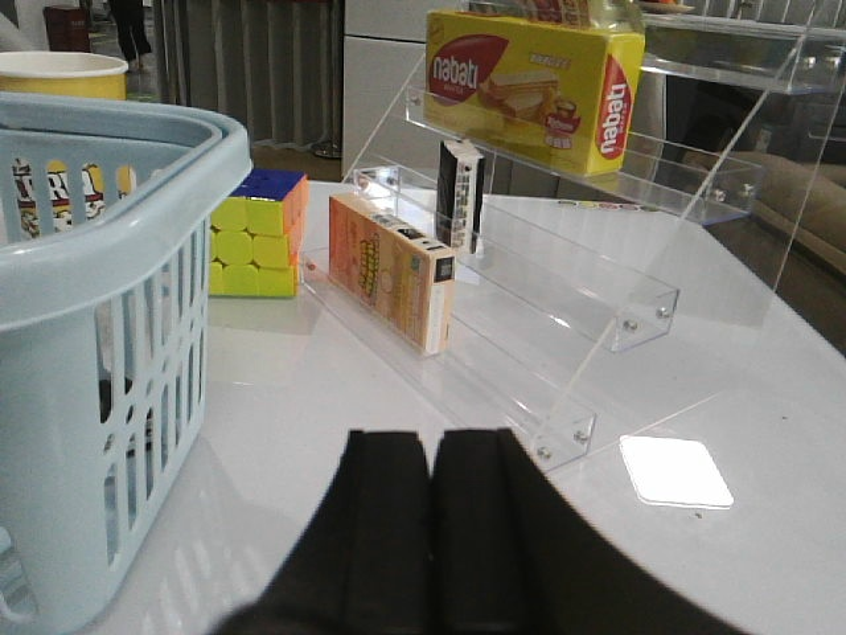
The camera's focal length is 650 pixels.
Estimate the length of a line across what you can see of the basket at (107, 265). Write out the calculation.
True size ≈ 23.8 cm
Edge pixels: (126, 102), (126, 576)
Apparent size = 576 - 102 = 474 px
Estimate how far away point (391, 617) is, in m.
0.072
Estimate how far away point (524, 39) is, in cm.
46.1
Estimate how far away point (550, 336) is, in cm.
54.2
